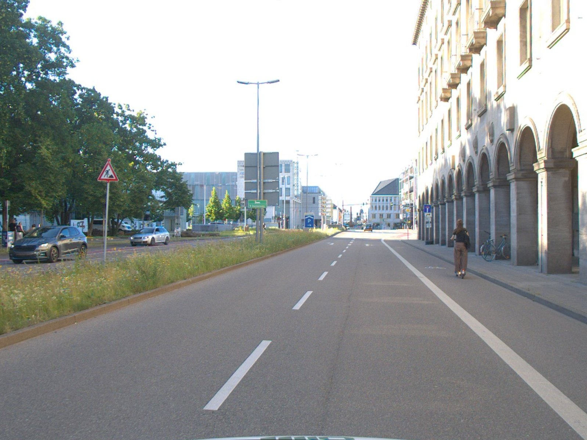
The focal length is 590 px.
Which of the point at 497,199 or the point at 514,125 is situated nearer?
the point at 514,125

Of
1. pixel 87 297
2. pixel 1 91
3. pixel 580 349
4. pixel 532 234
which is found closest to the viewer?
pixel 580 349

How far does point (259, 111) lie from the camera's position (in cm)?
3181

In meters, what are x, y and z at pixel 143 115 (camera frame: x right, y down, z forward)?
(-18.24, -12.14, 71.63)

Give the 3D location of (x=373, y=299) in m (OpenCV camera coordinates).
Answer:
(1.67, 1.57, 12.42)

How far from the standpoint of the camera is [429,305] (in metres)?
11.7

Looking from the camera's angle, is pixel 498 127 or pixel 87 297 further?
pixel 498 127

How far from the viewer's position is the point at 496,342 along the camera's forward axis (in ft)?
26.4

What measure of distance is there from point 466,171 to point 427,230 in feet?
73.8

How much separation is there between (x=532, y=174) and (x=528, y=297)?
941cm

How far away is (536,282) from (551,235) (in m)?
3.55

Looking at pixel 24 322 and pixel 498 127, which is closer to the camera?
pixel 24 322

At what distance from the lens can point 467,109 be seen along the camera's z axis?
2807cm

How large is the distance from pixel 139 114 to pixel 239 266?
54.0 meters

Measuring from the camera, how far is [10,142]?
44.3 meters

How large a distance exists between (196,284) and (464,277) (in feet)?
28.2

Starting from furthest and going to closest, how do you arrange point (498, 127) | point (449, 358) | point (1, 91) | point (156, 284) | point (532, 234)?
point (1, 91) > point (498, 127) > point (532, 234) > point (156, 284) > point (449, 358)

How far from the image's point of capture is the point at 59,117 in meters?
47.5

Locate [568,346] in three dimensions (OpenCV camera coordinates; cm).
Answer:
(359, 158, 786)

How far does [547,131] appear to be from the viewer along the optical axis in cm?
1804

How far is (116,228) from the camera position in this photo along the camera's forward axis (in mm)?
68422

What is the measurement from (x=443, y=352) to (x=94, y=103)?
61743 mm

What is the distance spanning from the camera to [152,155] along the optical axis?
65366 mm
